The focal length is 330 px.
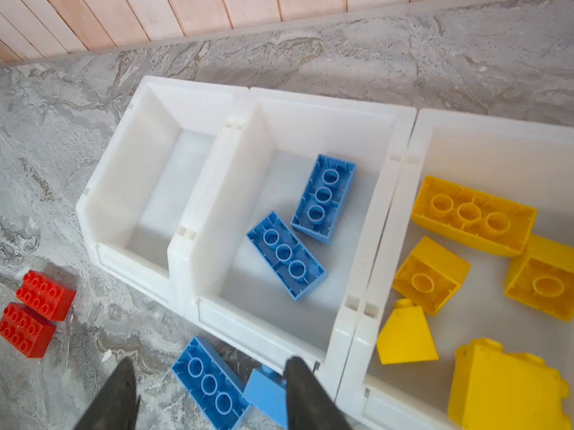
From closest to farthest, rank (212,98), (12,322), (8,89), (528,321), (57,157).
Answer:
(528,321) < (212,98) < (12,322) < (57,157) < (8,89)

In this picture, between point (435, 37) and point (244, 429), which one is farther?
point (435, 37)

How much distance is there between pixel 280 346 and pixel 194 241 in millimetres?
88

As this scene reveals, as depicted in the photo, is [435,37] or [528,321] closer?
[528,321]

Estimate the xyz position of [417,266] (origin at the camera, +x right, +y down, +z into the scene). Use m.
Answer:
(0.083, 0.032, 0.251)

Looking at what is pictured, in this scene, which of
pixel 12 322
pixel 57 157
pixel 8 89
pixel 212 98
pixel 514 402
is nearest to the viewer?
pixel 514 402

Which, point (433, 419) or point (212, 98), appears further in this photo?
point (212, 98)

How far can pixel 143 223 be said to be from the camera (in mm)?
328

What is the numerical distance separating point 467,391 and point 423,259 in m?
0.07

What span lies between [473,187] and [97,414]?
26.9 cm

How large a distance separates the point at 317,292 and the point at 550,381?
0.432 ft

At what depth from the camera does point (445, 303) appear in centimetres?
24.6

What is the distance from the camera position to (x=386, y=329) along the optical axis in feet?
0.76

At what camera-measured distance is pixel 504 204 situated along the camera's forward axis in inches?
10.16

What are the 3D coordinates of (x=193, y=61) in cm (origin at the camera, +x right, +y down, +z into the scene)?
(-12.2, -18.9, 39.6)

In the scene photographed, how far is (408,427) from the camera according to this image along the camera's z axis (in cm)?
21.1

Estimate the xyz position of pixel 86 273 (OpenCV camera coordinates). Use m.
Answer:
(-0.221, 0.062, 0.323)

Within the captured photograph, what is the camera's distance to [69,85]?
438 mm

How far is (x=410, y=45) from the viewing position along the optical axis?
0.34 meters

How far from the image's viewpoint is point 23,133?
42.4 centimetres

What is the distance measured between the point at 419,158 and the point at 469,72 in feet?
0.50

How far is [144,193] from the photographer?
0.33m

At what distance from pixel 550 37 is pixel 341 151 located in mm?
190
